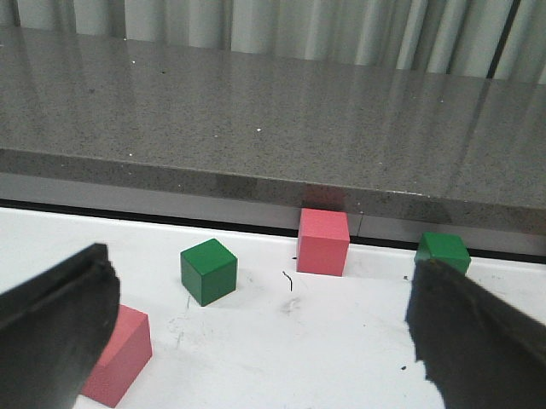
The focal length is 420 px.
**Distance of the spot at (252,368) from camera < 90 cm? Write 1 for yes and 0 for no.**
1

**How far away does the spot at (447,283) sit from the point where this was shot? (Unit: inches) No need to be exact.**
Around 3 in.

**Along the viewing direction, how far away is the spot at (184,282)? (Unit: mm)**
498 mm.

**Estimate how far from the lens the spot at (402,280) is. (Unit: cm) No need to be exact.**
It's 55 cm away.

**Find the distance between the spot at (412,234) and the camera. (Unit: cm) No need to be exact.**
Around 59 cm.

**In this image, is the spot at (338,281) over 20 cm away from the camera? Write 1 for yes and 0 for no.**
1

